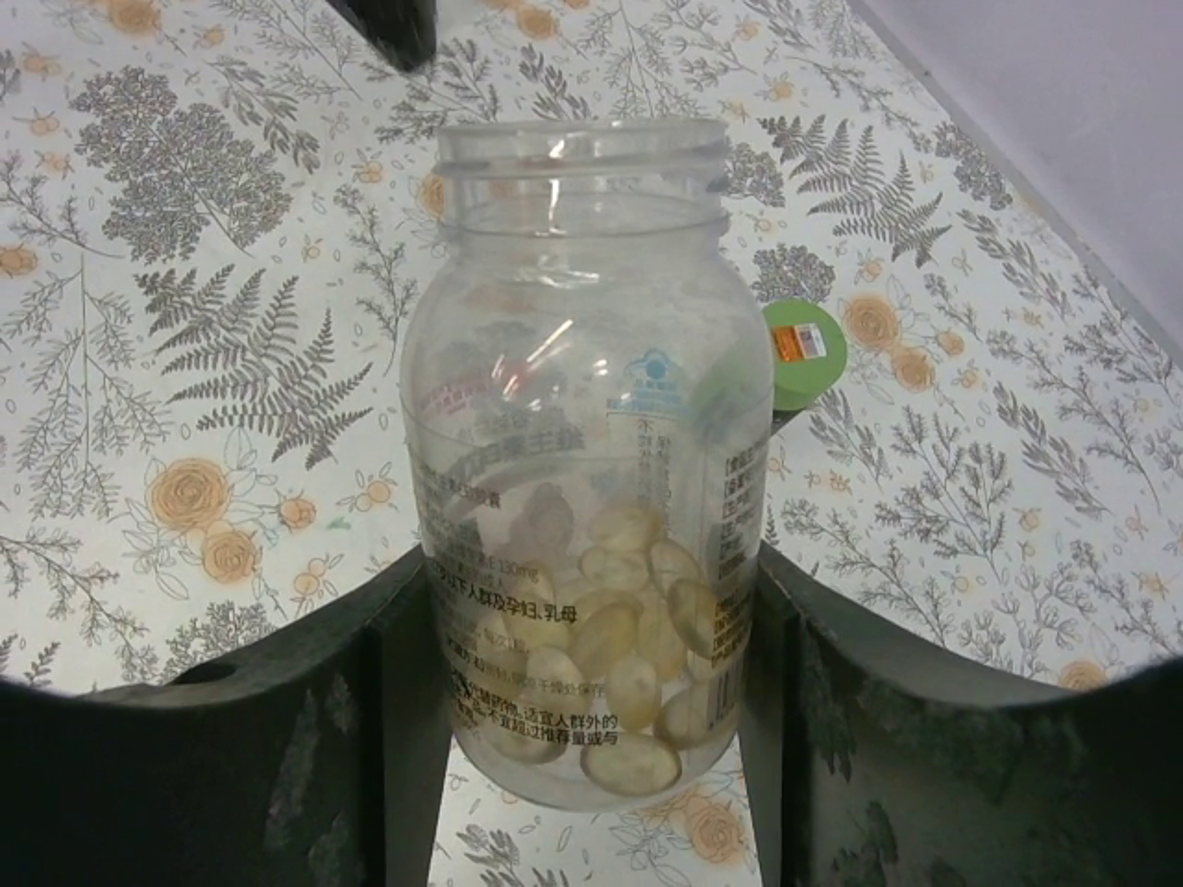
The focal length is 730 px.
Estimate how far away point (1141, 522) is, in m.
0.47
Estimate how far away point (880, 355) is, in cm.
47.7
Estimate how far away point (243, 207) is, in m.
0.44
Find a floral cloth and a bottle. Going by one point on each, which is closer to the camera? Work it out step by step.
Floral cloth: at (224, 198), depth: about 43.9 cm
Bottle: at (585, 392), depth: about 8.5 cm
Comparison: 8.5 < 43.9
Closer: bottle
